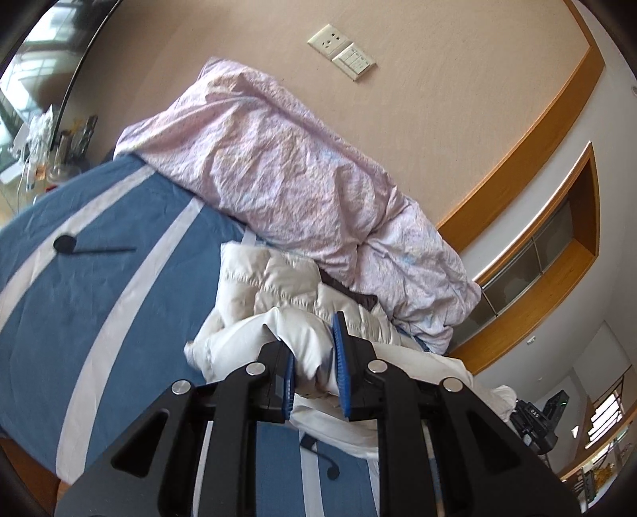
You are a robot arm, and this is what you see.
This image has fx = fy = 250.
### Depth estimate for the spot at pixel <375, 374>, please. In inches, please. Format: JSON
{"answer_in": 2.8}

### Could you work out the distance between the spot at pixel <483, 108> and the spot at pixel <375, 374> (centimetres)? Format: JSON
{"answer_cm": 84.5}

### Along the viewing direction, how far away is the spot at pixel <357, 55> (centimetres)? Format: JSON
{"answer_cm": 46.3}

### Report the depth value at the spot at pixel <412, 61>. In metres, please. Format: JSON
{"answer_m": 0.471}

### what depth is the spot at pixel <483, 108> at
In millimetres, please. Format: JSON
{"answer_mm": 529}

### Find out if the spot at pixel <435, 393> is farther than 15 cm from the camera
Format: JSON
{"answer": false}

